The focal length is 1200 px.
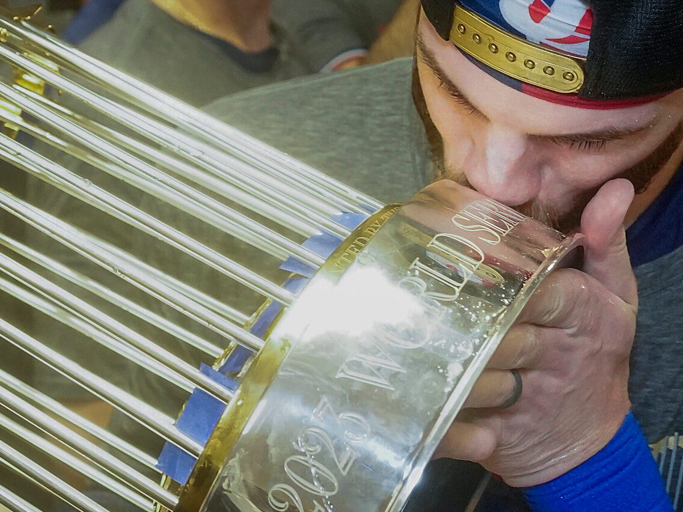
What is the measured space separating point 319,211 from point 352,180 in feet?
0.92

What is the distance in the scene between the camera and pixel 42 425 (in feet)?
1.97

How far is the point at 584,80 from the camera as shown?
0.75 m

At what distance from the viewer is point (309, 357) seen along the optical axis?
0.56 metres

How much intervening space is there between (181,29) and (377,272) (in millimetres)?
1406

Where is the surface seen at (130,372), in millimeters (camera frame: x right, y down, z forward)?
(-180, 100, 1017)

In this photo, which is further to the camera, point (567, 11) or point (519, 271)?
point (567, 11)

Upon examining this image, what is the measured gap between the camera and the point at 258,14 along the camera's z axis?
211 centimetres

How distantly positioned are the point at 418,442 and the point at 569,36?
0.30 m

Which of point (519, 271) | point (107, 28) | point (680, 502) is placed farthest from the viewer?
point (107, 28)

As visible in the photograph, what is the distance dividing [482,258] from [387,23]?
1.92m

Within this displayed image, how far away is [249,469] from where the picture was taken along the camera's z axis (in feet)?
1.79

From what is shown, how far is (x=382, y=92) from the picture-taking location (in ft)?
3.36

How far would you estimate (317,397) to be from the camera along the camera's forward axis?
1.81 feet

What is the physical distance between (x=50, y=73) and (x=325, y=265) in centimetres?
27

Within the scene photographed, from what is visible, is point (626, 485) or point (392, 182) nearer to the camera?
point (626, 485)

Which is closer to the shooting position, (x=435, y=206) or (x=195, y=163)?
(x=435, y=206)

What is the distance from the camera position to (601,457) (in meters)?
0.69

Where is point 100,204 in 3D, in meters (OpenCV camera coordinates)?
(-0.14, -0.03, 0.70)

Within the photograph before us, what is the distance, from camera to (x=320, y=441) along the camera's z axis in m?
0.55

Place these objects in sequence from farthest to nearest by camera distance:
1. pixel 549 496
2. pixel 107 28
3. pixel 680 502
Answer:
pixel 107 28
pixel 680 502
pixel 549 496

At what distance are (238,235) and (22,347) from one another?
0.46 ft

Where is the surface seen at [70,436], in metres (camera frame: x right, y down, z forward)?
(-0.14, 0.09, 0.59)
